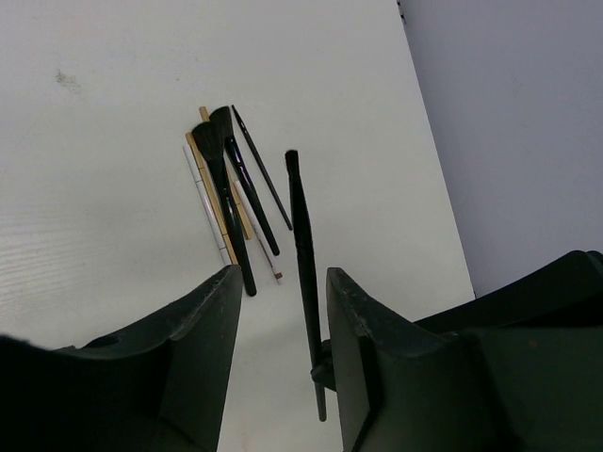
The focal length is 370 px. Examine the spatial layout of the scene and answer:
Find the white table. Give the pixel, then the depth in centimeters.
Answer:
(94, 188), 31.7 centimeters

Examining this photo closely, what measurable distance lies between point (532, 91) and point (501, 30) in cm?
12.7

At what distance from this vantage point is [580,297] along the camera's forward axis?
0.136m

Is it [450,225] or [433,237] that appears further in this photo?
[450,225]

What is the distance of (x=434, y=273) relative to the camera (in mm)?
621

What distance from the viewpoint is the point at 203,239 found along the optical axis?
0.372m

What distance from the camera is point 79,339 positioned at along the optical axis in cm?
28.8

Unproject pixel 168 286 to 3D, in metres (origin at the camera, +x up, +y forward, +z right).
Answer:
(-0.051, 0.340, -0.120)

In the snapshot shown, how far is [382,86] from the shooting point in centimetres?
63.4

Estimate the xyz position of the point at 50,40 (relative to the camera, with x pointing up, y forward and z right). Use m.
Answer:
(0.166, 0.317, -0.216)

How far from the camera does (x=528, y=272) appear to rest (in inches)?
26.41

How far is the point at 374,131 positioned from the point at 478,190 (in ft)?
0.906

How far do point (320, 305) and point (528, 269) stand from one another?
45.6 centimetres

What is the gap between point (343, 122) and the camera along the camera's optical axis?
0.547m

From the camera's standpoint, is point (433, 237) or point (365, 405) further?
point (433, 237)

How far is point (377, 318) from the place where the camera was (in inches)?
3.55

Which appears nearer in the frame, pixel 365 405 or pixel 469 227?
pixel 365 405

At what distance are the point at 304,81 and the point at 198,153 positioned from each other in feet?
0.709
